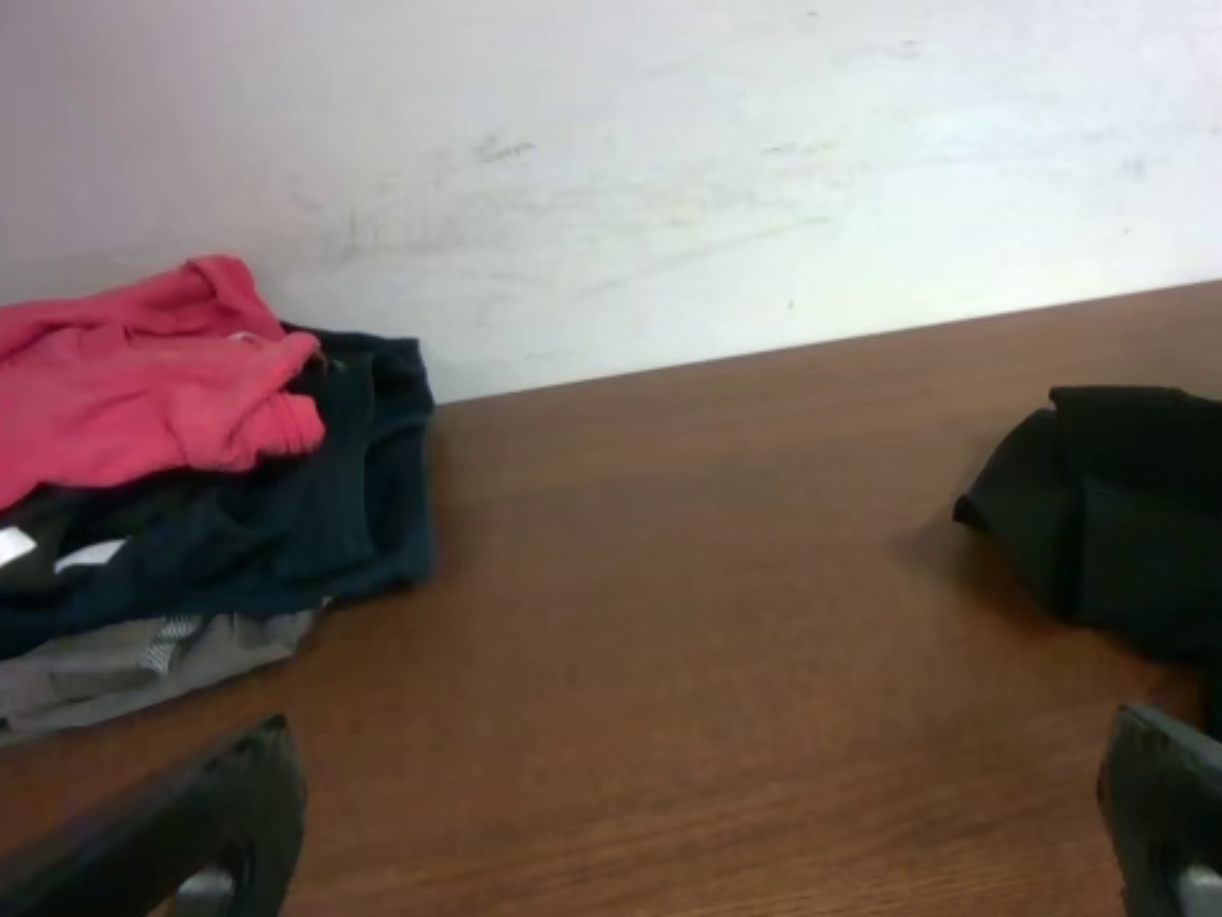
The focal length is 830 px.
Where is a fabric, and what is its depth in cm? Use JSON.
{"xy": [108, 673], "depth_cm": 34.9}
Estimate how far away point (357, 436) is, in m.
0.42
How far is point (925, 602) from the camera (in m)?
0.37
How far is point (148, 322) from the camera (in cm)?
50.1
